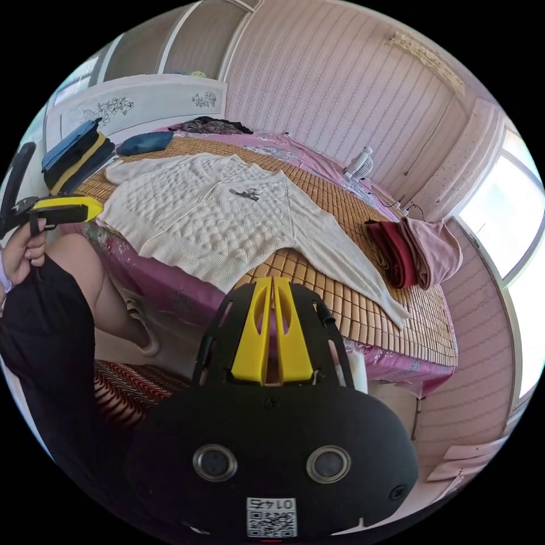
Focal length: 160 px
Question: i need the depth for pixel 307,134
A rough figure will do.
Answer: 57 inches

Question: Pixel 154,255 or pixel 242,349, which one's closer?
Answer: pixel 242,349

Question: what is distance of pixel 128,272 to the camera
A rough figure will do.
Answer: 12 inches

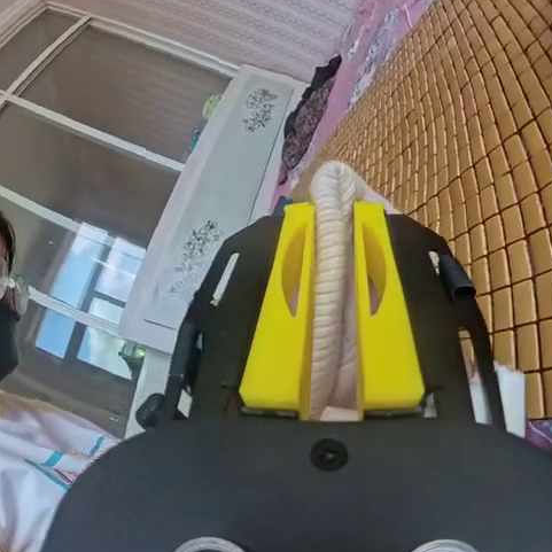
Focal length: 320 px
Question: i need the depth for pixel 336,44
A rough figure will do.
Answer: 62 inches

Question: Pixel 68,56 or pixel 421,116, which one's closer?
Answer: pixel 421,116

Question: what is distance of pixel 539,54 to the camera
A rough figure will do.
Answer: 9 inches

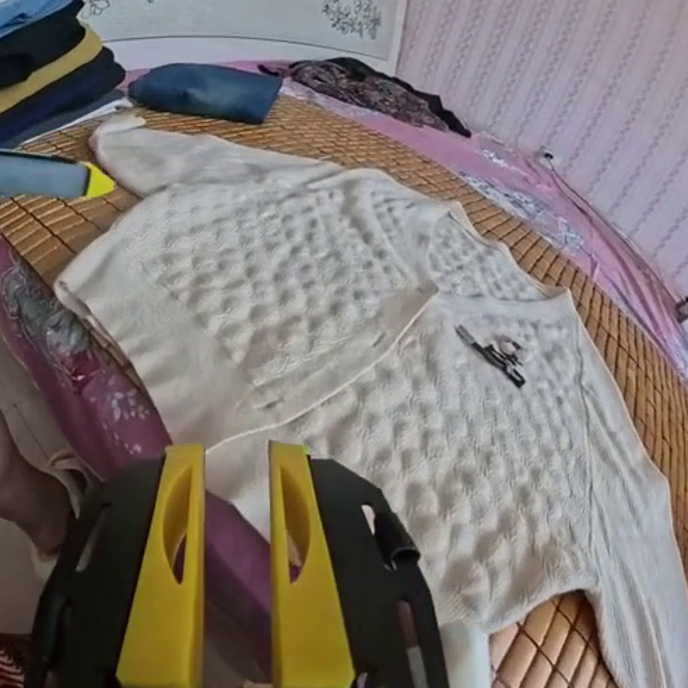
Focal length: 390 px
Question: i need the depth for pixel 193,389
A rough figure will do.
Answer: 11 inches

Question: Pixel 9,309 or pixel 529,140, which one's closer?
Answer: pixel 9,309

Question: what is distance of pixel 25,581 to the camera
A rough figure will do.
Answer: 20 inches

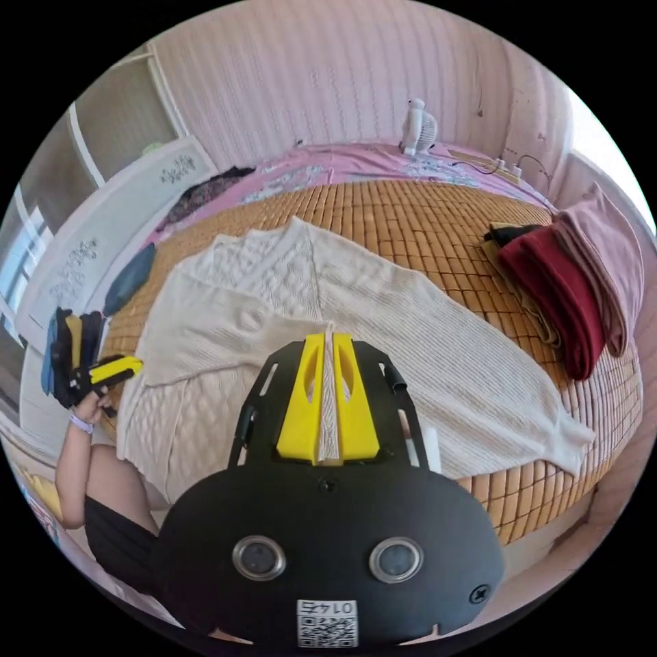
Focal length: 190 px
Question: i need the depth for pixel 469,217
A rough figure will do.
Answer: 14 inches

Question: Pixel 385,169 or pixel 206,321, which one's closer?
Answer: pixel 206,321

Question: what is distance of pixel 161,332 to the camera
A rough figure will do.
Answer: 13 inches

